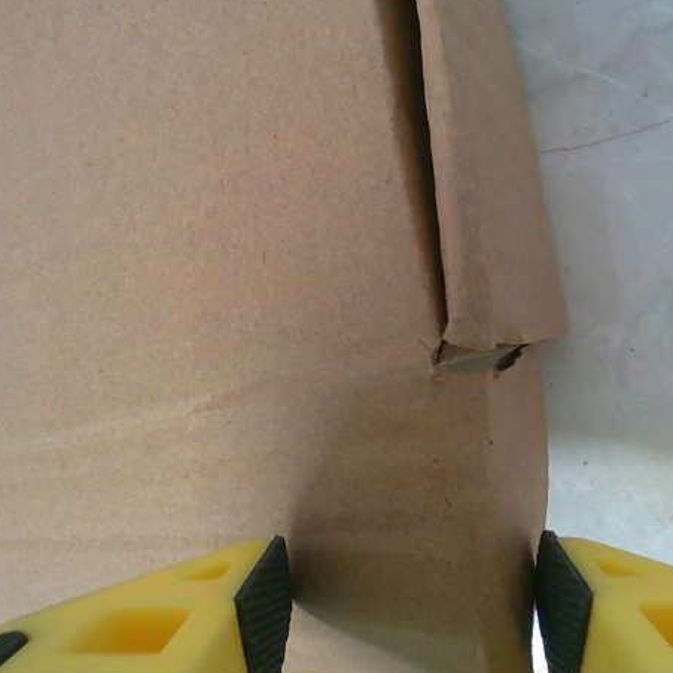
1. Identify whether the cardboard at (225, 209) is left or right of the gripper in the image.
Left for the cardboard at (225, 209).
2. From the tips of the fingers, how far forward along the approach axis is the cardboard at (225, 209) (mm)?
The cardboard at (225, 209) is 46 millimeters ahead.
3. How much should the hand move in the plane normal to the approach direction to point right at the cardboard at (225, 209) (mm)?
Go 36 millimeters to the left and 47 millimeters up.
